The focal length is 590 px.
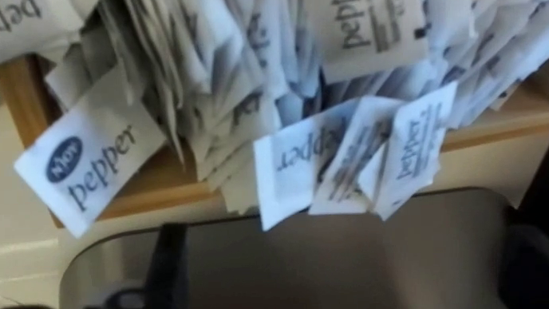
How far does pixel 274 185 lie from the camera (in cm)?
15.2

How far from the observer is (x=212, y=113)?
15.2 centimetres

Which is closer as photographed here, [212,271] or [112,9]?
[112,9]

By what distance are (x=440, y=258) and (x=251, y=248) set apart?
8.8cm

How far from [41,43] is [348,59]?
73 millimetres

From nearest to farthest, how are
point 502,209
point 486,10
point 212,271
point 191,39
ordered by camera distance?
point 191,39
point 486,10
point 212,271
point 502,209

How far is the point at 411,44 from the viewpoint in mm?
147

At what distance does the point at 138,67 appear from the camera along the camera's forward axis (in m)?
0.147

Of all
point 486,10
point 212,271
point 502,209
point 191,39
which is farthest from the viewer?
point 502,209

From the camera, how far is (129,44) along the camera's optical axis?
142 mm

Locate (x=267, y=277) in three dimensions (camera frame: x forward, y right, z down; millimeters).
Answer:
(256, -3, 54)

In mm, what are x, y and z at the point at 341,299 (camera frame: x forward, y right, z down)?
(253, 29, 63)

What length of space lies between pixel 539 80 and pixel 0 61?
0.169m

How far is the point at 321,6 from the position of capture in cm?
14.2

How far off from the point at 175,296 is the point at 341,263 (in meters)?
0.153

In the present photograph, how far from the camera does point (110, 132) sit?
0.484ft

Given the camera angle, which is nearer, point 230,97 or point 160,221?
point 230,97

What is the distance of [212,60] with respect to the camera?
0.138m

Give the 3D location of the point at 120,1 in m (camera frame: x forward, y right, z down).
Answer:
(0.137, -0.036, -0.036)

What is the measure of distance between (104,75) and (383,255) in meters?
0.171

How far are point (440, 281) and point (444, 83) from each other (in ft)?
0.411

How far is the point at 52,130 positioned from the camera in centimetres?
13.5

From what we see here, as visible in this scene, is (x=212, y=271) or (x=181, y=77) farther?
(x=212, y=271)
